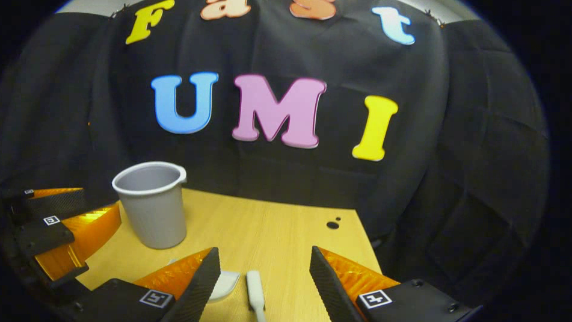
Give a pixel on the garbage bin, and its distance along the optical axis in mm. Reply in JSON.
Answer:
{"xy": [150, 204], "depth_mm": 372}

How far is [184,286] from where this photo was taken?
0.07 meters

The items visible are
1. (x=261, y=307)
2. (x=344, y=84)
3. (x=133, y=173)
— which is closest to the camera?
(x=261, y=307)

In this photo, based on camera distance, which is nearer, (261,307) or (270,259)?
(261,307)

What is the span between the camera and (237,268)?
44.2 cm

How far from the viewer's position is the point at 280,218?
2.400 feet

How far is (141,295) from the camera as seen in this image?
4.8cm

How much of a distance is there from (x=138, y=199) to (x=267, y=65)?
630 millimetres

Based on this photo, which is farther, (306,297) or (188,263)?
(306,297)

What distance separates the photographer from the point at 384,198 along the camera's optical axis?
820mm

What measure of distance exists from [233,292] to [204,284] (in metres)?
0.39

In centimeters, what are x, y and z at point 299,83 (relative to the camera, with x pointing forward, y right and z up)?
(63.9, 5.6, 31.2)

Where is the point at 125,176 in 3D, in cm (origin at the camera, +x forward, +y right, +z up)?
(42.8, -47.8, -4.6)

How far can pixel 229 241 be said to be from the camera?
55.2 centimetres

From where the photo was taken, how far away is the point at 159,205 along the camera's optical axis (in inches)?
15.49

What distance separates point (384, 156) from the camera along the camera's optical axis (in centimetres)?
74.0

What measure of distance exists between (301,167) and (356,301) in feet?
2.32

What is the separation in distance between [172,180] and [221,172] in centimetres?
28.4
